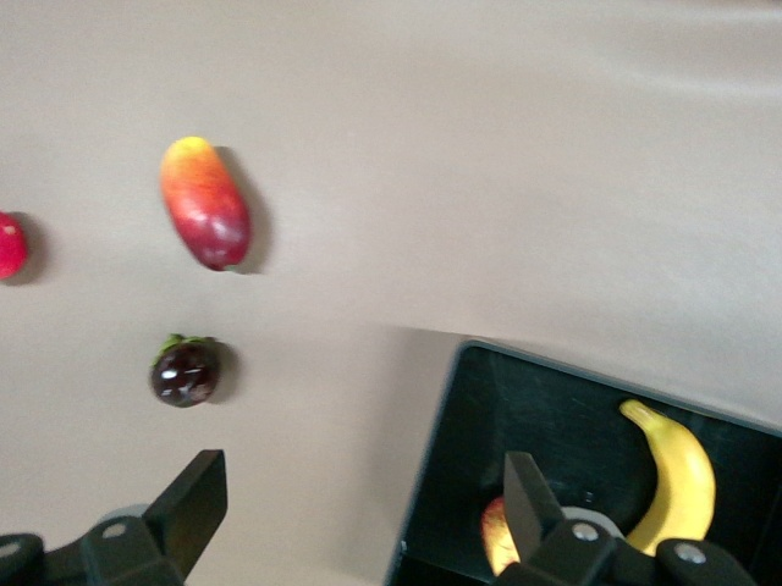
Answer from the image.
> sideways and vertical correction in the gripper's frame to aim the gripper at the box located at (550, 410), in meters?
The sideways and vertical offset from the gripper's axis to the box located at (550, 410) is 0.15 m right and 0.06 m down.
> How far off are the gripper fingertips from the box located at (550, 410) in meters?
Distance from the claw tips to the box is estimated at 0.30 m.
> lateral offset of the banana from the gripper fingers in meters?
Seen from the wrist camera, the banana is offset from the fingertips by 0.24 m right.
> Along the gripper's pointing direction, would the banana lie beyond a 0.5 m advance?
no
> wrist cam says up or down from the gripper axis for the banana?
Going by the hand-eye camera, the hand must shift toward the banana down.
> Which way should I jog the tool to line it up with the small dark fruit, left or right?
With the gripper as reference, the small dark fruit sits to the left.
